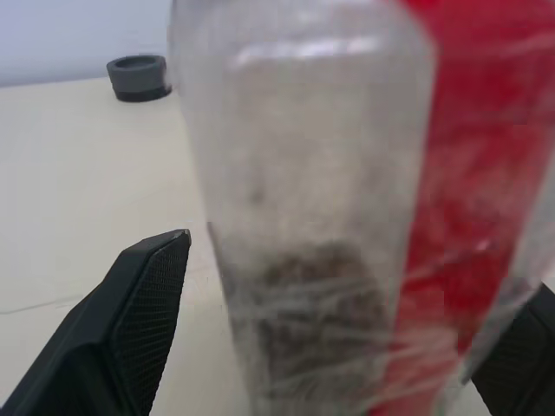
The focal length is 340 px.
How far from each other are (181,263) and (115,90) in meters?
0.36

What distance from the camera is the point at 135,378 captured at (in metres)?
0.06

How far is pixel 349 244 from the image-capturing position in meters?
0.11

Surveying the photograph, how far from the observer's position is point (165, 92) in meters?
0.38

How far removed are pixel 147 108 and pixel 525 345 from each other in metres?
0.37

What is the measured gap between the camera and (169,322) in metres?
0.08

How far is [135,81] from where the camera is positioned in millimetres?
366

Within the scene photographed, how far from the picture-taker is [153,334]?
0.07m

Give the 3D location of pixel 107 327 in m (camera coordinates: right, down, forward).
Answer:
(-0.029, 0.020, 0.058)

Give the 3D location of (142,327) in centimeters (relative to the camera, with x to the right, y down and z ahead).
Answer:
(-2.6, 2.3, 6.6)

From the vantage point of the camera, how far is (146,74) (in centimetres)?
36.3

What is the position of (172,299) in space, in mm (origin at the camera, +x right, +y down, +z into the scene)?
(-26, 22, 84)

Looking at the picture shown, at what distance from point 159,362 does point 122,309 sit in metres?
0.02

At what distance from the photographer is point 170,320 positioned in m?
0.08

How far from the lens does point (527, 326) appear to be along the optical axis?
0.06 m
